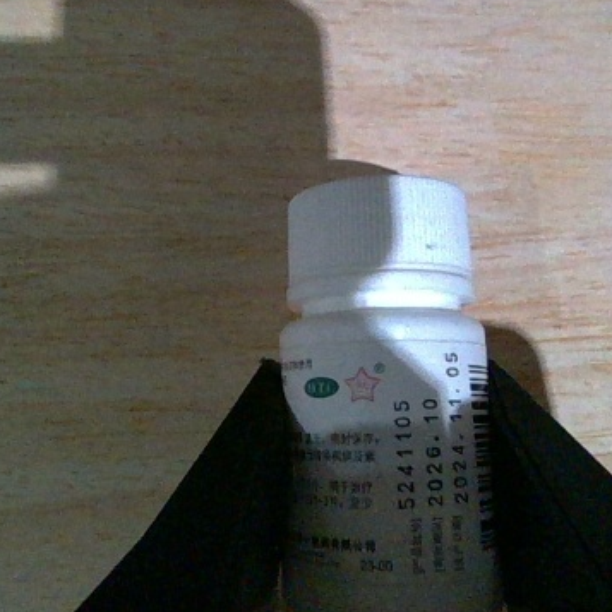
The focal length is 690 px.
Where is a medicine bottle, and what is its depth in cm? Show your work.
Location: (381, 333)
Opposite edges: (288, 406), (491, 406)
Span in the image = 491 - 288 = 203 px
Physical span ≈ 2.6 cm
Depth = focal length × physical span / span in the image = 690 × 2.6 / 203 = 8.8 cm
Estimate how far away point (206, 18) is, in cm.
12.8
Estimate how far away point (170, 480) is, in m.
0.108
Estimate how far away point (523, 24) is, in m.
0.134
